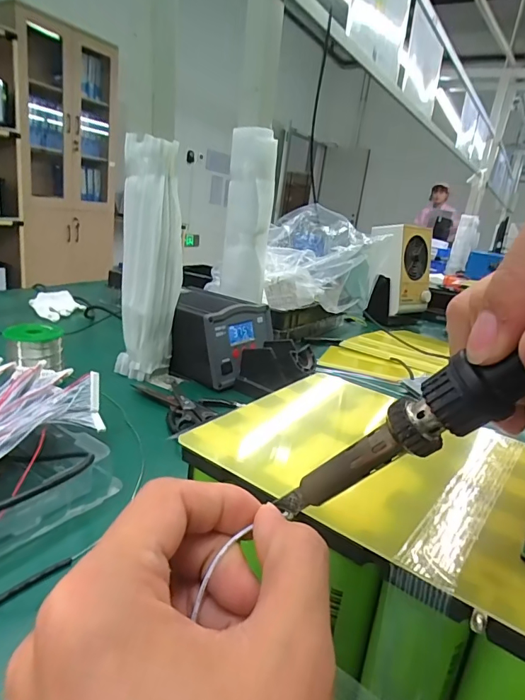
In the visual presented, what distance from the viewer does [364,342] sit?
34.77 inches

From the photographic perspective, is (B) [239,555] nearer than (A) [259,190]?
Yes

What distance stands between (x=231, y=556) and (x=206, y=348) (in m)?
0.460

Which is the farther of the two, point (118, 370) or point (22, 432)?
point (118, 370)

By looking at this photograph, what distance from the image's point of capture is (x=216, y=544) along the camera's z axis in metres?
0.150

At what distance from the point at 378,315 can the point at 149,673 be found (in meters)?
1.141

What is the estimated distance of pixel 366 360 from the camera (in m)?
0.845

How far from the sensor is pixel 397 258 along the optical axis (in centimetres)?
106.8

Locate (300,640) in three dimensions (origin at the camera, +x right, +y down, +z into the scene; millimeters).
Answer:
(9, 69, 106)

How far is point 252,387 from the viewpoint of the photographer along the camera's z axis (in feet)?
1.972

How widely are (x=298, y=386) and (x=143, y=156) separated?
39.4cm

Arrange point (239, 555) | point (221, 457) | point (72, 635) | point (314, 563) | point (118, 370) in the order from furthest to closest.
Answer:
point (118, 370) > point (221, 457) > point (239, 555) > point (314, 563) > point (72, 635)

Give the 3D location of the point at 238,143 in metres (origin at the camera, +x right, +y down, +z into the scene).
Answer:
(-0.037, -0.315, 0.682)

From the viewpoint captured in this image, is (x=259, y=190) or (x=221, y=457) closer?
(x=221, y=457)

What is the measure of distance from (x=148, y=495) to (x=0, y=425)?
1.060ft

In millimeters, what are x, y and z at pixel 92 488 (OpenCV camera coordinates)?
(-147, 120, 385)

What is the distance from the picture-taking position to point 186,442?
0.213 meters

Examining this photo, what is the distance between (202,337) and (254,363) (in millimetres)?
77

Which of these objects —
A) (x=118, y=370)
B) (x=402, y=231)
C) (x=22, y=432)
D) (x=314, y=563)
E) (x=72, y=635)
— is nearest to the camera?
(x=72, y=635)

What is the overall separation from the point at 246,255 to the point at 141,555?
66.7cm

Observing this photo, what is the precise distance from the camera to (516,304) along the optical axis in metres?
0.112

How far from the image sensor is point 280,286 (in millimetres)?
799

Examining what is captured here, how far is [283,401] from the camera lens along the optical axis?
0.267 m
